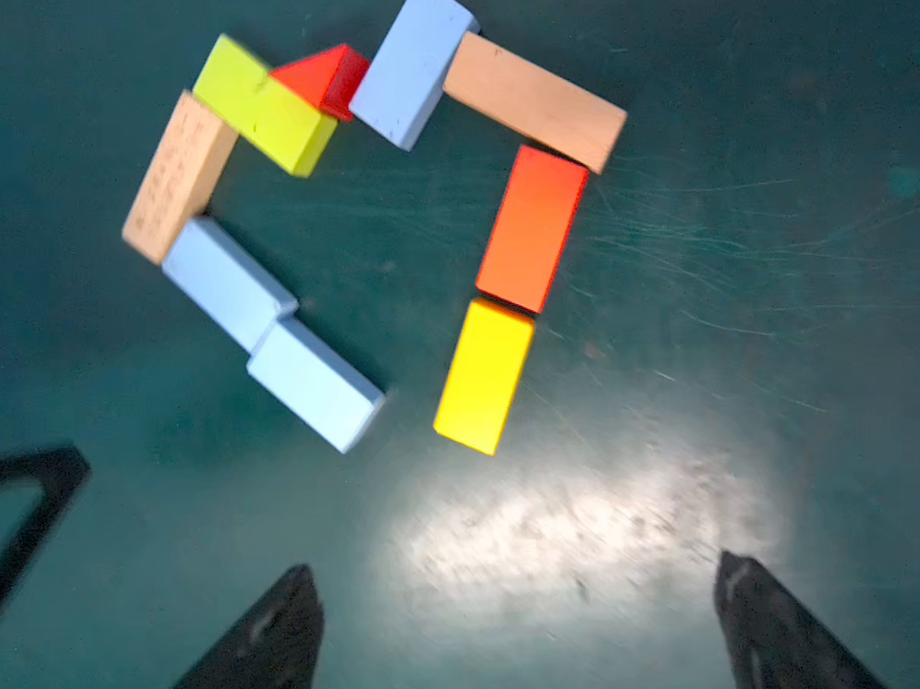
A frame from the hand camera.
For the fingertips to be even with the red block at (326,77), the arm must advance 0.177 m.
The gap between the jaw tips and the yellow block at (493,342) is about 0.137 m.
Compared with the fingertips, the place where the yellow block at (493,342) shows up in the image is higher.
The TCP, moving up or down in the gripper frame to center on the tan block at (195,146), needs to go 0.052 m up.
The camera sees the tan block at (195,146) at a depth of 0.240 m.
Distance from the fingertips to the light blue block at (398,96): 0.197 m.
